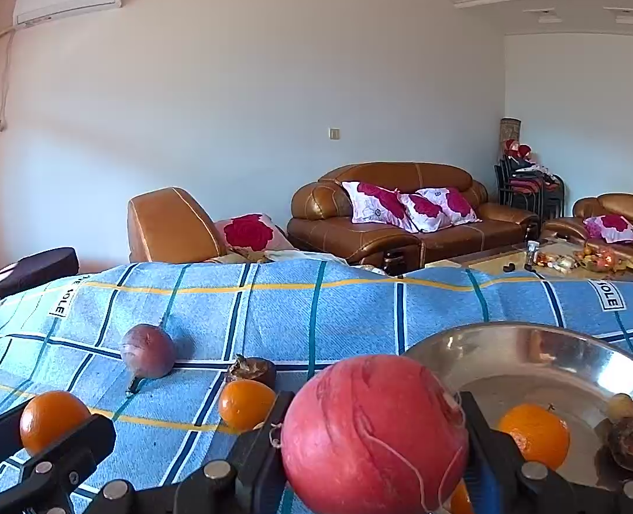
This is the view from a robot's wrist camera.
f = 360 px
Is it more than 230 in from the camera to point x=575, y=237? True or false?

false

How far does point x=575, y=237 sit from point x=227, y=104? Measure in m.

approximately 3.072 m

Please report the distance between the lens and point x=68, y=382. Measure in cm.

approximately 27.8 cm

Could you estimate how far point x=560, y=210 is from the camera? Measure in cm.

approximately 339.5 cm

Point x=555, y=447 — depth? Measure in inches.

approximately 5.6 in

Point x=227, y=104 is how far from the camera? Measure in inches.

approximately 93.3 in

